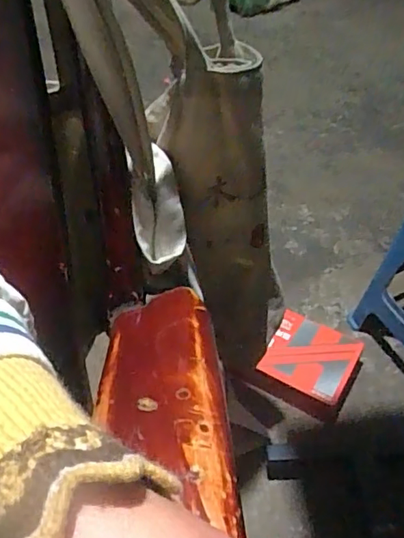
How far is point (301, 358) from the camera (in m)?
0.93
